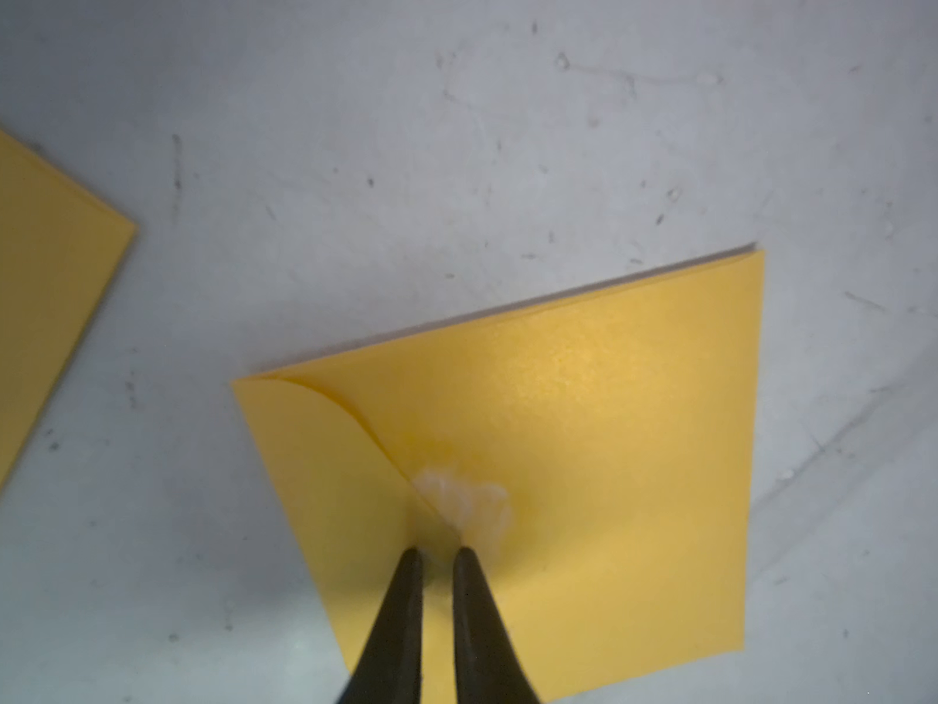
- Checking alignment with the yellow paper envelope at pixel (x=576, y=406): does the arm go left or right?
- Right.
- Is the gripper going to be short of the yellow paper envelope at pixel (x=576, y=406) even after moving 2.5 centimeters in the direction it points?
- No.
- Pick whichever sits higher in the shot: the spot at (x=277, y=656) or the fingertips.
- The fingertips.
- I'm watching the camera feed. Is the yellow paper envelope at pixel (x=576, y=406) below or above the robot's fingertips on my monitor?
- Above.
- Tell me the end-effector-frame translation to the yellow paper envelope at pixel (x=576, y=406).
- 2.9 centimeters to the right, 3.7 centimeters up and 1.0 centimeters forward.
